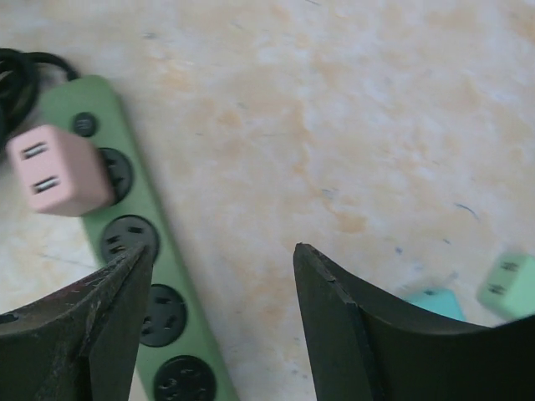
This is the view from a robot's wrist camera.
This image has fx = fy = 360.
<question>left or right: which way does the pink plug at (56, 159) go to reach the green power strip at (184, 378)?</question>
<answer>right</answer>
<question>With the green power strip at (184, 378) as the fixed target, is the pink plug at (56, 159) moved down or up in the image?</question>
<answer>down</answer>
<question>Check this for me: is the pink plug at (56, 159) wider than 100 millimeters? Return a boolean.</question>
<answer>False</answer>
